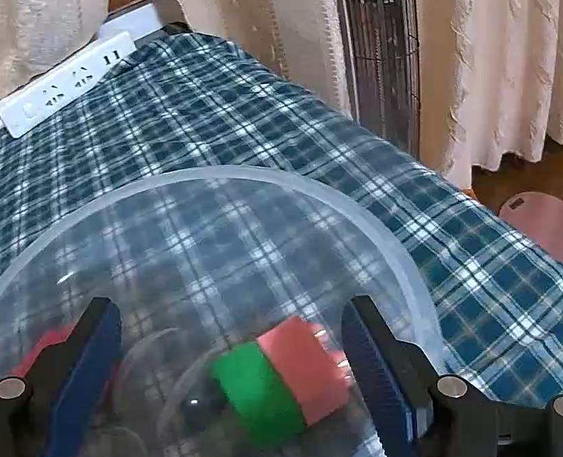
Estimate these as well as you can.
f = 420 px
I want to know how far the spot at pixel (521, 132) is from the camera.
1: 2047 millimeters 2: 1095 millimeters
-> 2
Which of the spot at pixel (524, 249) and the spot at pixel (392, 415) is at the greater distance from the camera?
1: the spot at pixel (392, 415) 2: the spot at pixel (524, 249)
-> 2
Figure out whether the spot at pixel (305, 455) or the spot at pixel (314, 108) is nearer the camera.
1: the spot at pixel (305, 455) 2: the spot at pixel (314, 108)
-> 1
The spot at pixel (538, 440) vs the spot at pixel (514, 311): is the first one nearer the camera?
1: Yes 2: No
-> 1
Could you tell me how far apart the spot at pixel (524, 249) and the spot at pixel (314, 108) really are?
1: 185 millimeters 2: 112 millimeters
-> 1
